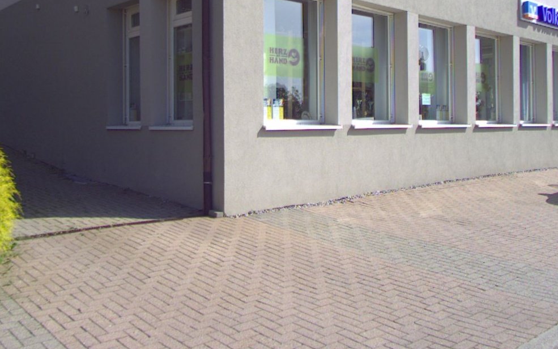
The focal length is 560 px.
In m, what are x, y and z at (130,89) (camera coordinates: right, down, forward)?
(-2.59, -1.42, 9.52)

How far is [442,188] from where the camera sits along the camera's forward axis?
9985 millimetres

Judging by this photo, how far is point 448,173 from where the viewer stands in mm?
10969

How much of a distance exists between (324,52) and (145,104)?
2895 mm

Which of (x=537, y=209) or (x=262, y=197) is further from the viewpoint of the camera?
(x=537, y=209)

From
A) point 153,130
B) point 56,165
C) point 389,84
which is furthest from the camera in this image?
point 56,165

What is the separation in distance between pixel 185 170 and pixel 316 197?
1.96 metres

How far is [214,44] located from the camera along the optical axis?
281 inches

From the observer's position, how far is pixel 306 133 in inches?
321

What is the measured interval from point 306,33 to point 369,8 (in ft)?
4.54

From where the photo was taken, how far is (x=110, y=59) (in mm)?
9274

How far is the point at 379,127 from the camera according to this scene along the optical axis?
30.8ft

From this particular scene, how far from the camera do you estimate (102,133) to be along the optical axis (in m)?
9.51

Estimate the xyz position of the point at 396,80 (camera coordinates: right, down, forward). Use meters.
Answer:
(2.09, -1.62, 10.14)

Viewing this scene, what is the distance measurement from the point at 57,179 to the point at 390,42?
6.32 m

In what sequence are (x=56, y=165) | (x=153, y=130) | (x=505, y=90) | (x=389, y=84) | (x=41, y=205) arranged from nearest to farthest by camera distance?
(x=41, y=205), (x=153, y=130), (x=389, y=84), (x=56, y=165), (x=505, y=90)

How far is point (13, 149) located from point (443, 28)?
9790 millimetres

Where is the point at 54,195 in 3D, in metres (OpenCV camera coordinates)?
(-3.29, 0.29, 8.08)

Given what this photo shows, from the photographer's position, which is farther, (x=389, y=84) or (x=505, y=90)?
(x=505, y=90)

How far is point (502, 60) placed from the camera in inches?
555

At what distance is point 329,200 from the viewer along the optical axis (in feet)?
27.8

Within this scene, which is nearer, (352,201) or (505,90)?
(352,201)

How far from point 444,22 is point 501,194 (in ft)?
11.9
